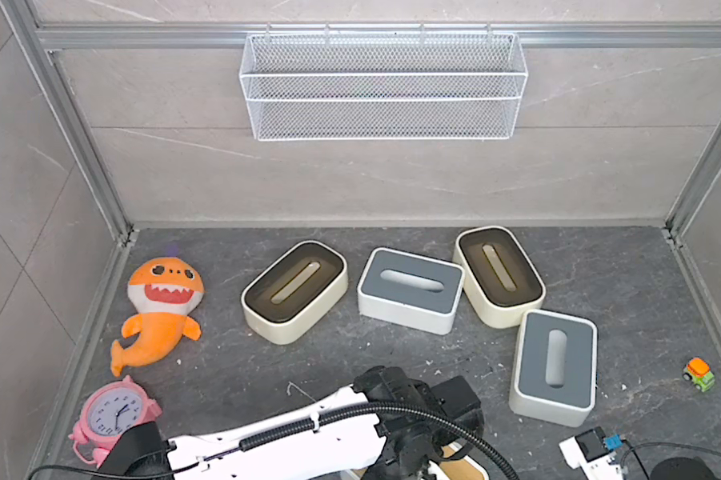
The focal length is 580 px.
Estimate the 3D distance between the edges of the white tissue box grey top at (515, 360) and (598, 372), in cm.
13.4
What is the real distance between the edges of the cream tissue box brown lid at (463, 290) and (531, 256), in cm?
14.6
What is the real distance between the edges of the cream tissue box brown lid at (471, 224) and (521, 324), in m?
0.222
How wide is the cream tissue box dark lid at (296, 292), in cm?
15.0
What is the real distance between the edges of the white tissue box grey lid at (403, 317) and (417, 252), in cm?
13.5
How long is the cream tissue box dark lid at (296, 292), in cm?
22.2
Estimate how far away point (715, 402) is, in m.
0.979
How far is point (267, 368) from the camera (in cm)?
102.0
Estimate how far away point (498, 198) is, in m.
1.215
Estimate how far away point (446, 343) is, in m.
1.047
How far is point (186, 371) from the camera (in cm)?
101.2
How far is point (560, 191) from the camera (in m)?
1.221
